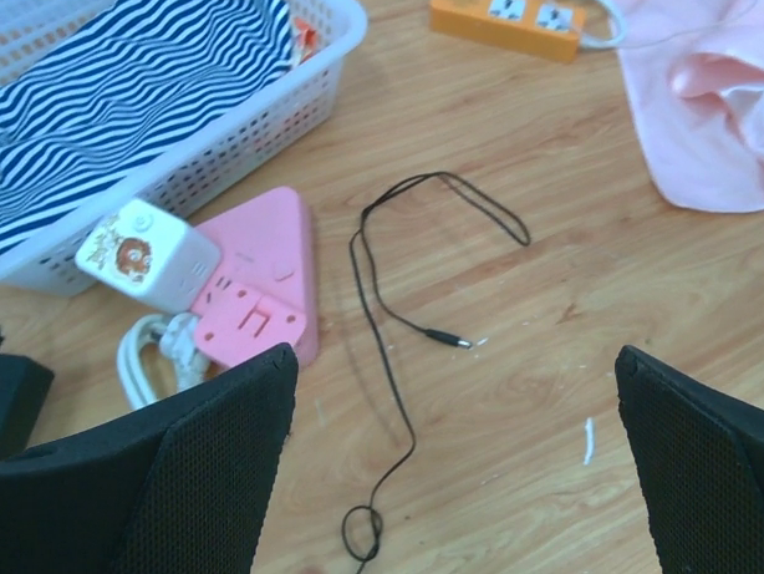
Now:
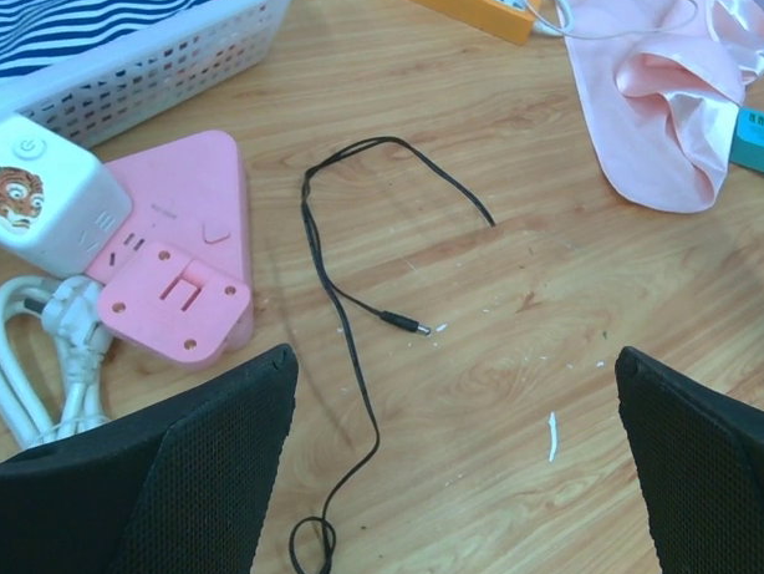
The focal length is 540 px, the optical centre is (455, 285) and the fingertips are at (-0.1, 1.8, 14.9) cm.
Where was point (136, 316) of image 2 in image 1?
[221, 343]
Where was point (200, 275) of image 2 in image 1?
[268, 307]
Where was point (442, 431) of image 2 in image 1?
[481, 435]
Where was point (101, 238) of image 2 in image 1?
[199, 282]
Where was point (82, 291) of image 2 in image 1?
[186, 325]
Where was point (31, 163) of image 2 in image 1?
[143, 233]
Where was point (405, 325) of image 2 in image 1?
[447, 340]
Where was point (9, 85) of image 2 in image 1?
[134, 174]
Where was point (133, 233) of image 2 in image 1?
[223, 276]
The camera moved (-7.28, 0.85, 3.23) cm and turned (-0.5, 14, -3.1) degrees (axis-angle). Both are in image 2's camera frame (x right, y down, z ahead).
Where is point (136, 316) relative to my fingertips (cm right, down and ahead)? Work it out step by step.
Same point in image 1: (221, 343)
Lens distortion: small
Without the rotation = (221, 343) rotated by (0.5, -14, 3.1) degrees = (39, 328)
Disparity in x = 39 − 136 = -97 px
Pixels from centre = 39 − 455 = -416 px
Depth = (focal length × move right − pixels from centre × move ahead) / disparity = (540 × (-7.28) − (-416) × 3.23) / (-97) = (-3931.2 − (-1343.68)) / (-97) = -2587.52 / (-97) = 26.7 cm
Right of the camera ≈ -16.0 cm
Down from the camera ≈ 1.6 cm
From the fingertips = (right, down, depth) − fingertips = (-16.0, 1.6, 26.7) − (-0.1, 1.8, 14.9) = (-15.9, -0.2, 11.8) cm
Between the fingers? no
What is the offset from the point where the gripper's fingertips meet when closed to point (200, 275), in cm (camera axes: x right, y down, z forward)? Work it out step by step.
Same point in image 1: (268, 307)
Lens distortion: small
Without the rotation = (268, 307) rotated by (0.5, -14, 3.1) degrees = (102, 289)
Disparity in x = 102 − 200 = -98 px
Pixels from centre = 102 − 455 = -353 px
Depth = (focal length × move right − pixels from centre × move ahead) / disparity = (540 × (-7.28) − (-353) × 3.23) / (-98) = (-3931.2 − (-1140.19)) / (-98) = -2791.01 / (-98) = 28.5 cm
Right of the camera = (x − centre x) × depth / focal length = (200 − 455) × 28.5 / 540 = -13.5 cm
Down from the camera = (y − centre y) × depth / focal length = (275 − 285) × 28.5 / 540 = -0.5 cm
From the fingertips = (right, down, depth) − fingertips = (-13.5, -0.5, 28.5) − (-0.1, 1.8, 14.9) = (-13.4, -2.3, 13.6) cm
Between the fingers? no
